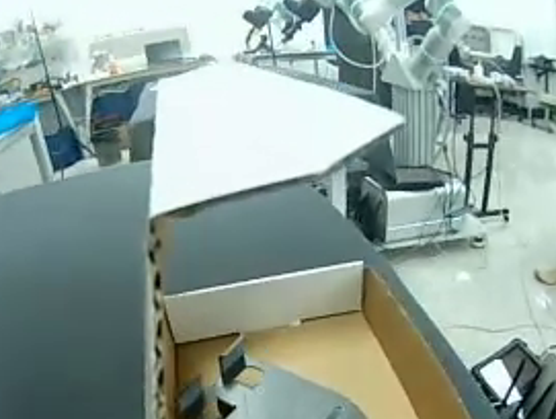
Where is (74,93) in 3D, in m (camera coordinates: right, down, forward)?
(-1.949, -1.260, 3.954)

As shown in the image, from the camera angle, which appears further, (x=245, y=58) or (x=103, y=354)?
(x=245, y=58)

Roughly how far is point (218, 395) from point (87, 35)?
15.379 ft

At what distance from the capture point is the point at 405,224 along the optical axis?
5.799 feet

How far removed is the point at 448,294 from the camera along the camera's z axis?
159.7cm

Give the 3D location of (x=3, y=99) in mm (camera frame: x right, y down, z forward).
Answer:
(-2705, -1290, 3751)

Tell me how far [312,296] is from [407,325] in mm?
79

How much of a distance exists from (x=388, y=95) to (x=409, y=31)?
35.9 centimetres

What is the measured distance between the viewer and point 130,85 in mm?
4086

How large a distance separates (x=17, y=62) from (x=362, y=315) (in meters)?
4.89

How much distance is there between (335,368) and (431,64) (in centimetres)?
182.4

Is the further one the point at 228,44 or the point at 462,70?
the point at 228,44

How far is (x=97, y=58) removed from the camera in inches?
160.81

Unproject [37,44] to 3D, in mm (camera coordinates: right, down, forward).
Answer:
(-2260, -1823, 3723)

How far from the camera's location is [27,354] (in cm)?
28.3

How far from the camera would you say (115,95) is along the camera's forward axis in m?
3.97

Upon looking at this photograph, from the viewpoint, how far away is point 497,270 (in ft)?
5.74

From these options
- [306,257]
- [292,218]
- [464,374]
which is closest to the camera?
[464,374]

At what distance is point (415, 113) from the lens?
6.398 ft

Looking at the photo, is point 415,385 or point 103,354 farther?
point 103,354

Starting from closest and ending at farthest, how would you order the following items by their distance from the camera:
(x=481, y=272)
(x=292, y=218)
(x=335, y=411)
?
(x=335, y=411)
(x=292, y=218)
(x=481, y=272)

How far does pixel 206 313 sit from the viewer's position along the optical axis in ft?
0.97

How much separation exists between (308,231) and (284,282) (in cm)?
14.6
